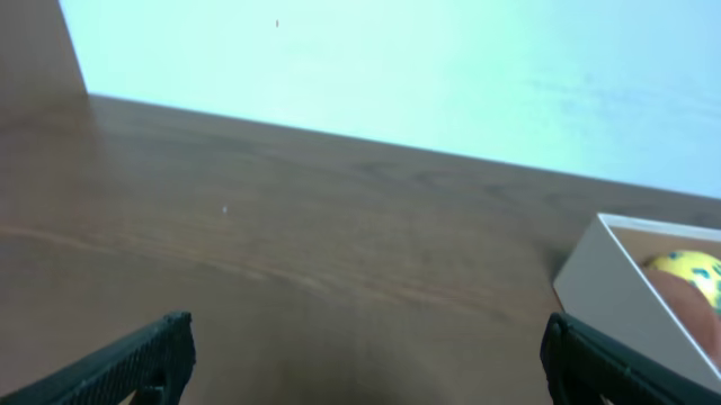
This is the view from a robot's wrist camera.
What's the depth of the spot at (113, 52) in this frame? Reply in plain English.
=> 58.2 cm.
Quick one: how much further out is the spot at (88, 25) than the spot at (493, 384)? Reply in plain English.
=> My estimate is 25.9 cm.
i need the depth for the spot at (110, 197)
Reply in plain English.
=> 42.3 cm, roughly.
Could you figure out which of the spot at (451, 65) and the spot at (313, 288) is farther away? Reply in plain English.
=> I think the spot at (451, 65).
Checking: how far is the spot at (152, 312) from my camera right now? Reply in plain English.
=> About 31.1 cm from the camera.
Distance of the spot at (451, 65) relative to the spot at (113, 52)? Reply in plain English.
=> That's roughly 53.7 cm.
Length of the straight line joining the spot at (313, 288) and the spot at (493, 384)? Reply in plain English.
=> The distance is about 18.0 cm.
